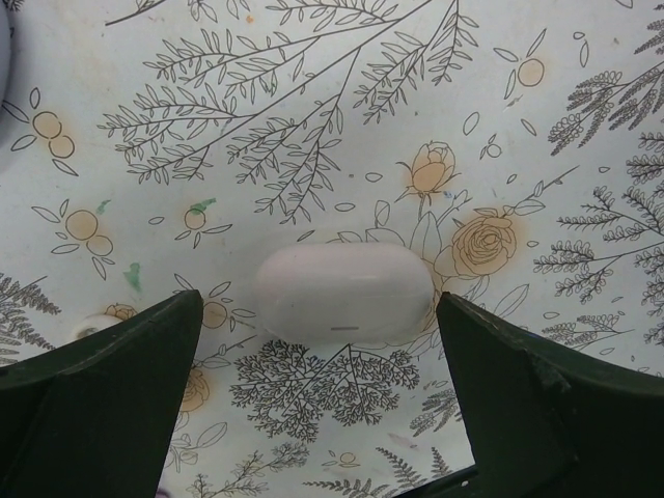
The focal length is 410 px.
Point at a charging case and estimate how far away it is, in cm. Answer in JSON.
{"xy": [344, 294], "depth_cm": 14.4}
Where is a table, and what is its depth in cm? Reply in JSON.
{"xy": [312, 104], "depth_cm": 14.2}
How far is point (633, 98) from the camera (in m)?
0.15
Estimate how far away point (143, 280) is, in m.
0.16
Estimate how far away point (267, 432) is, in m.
0.20
